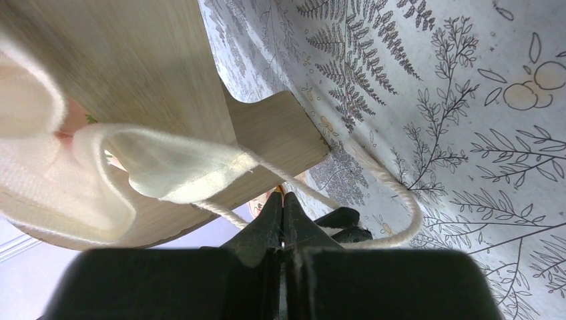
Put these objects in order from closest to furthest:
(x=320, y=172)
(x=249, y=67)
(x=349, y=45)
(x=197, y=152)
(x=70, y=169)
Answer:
(x=70, y=169), (x=197, y=152), (x=349, y=45), (x=320, y=172), (x=249, y=67)

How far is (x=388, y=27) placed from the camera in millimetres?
124

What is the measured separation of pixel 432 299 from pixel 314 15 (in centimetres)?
17.4

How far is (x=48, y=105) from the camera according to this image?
0.082 m

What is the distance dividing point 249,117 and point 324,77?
8.8cm

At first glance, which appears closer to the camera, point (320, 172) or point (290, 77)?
point (290, 77)

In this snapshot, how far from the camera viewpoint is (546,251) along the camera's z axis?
4.19 inches

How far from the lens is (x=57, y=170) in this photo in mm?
96

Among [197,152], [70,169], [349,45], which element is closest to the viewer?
[70,169]

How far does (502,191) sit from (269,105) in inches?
7.75

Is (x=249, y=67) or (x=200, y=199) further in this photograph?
(x=249, y=67)

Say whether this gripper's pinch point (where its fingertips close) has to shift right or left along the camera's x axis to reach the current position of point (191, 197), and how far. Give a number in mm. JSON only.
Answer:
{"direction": "left", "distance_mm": 49}

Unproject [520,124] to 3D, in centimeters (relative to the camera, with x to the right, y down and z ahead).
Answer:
(7.6, -1.3, 9.3)

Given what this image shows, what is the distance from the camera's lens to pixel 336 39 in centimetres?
16.3

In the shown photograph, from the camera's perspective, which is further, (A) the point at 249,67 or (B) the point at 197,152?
(A) the point at 249,67

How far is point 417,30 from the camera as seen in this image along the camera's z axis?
0.111 metres

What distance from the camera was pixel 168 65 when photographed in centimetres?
10.4

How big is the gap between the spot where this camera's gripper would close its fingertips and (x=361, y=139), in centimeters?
7.5

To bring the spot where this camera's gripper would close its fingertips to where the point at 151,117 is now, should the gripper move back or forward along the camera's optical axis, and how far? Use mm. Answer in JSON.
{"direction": "back", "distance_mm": 30}

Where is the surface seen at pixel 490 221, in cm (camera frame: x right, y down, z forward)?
(8.9, 2.5, 12.4)

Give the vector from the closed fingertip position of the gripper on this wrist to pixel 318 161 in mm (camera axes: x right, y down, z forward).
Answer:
(29, -20, 100)

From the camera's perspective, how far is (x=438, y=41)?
10.5 centimetres

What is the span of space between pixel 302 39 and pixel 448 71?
0.379 feet

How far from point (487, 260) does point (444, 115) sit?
0.075 metres

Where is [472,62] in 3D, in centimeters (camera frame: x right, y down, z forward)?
(6.4, -3.5, 9.8)

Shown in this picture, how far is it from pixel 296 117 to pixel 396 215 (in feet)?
0.393

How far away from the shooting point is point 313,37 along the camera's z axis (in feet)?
0.609
